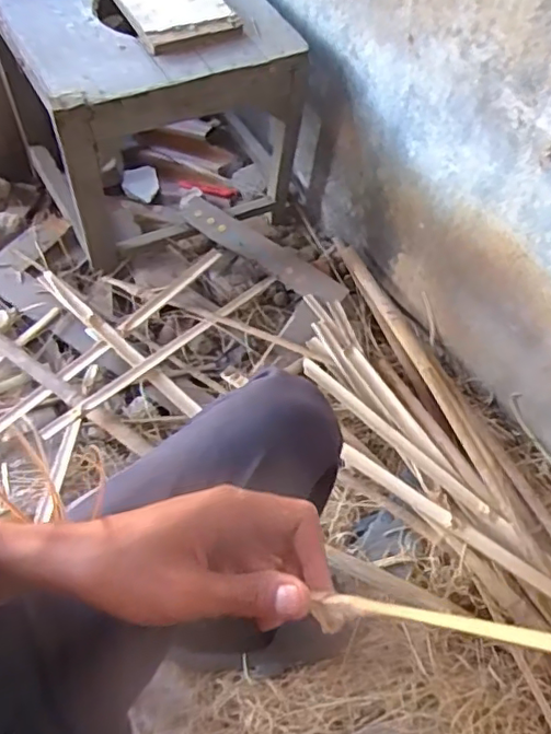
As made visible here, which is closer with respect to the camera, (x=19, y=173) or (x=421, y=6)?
(x=421, y=6)

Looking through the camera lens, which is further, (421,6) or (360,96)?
(360,96)

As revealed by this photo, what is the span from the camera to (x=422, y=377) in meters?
1.06

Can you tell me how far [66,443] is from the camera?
39.56 inches

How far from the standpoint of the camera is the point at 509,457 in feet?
3.31

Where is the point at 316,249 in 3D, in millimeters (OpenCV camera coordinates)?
(90, -256, 1300)

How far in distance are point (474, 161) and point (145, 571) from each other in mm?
742

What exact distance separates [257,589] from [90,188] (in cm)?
116.1

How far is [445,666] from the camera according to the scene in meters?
0.85

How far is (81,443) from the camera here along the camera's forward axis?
104.1 centimetres

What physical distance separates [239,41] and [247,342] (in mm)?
510

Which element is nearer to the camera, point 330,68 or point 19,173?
point 330,68

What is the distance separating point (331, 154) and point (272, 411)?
31.44 inches

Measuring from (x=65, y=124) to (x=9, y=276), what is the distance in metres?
0.37

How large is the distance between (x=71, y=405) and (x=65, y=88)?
490mm

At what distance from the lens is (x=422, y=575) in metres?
0.93

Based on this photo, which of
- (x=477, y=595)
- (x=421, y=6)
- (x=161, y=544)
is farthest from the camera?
(x=477, y=595)

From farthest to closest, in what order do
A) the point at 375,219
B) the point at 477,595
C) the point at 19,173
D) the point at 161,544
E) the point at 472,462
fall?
1. the point at 19,173
2. the point at 375,219
3. the point at 472,462
4. the point at 477,595
5. the point at 161,544

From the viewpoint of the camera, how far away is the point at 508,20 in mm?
684

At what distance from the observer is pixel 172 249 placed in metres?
1.24

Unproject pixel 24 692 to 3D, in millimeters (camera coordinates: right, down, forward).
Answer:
(-143, 186, 382)

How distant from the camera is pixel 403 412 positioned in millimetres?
1030

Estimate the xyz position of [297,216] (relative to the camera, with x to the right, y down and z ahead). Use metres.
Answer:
(0.052, -0.342, 1.351)
